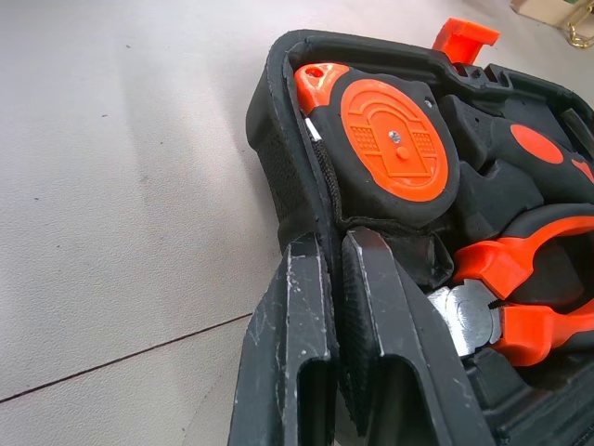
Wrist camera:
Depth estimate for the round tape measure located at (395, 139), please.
Around 11.7 cm
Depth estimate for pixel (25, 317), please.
Around 9.5 cm
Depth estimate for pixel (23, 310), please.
Around 9.5 cm
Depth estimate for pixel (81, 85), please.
Around 13.1 cm
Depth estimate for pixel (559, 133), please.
Around 19.4 cm
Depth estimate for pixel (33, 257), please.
Around 10.1 cm
